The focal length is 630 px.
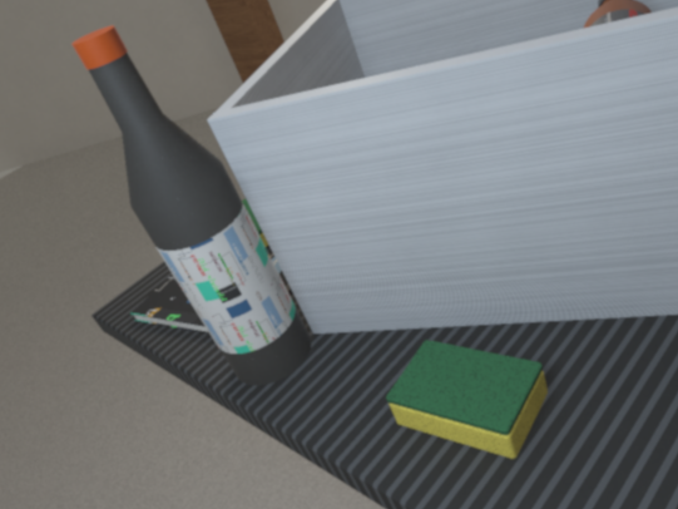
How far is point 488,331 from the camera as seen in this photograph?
512mm

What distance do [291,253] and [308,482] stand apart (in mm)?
1027

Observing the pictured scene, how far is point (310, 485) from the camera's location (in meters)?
1.413

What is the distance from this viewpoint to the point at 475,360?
0.448 metres

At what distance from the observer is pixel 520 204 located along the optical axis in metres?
0.441

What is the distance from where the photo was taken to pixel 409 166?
0.450 metres

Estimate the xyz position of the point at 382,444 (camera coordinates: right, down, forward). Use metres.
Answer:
(0.032, 0.139, 0.455)

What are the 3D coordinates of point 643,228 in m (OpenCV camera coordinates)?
(0.209, -0.018, 0.423)

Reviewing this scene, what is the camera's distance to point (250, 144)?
48.1cm

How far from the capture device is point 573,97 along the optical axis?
1.262 ft

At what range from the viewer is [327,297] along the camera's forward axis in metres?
0.557

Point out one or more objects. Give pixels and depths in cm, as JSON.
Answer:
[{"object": "sponge", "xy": [469, 396], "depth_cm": 42.3}, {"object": "bottle", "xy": [198, 223], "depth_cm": 47.1}]
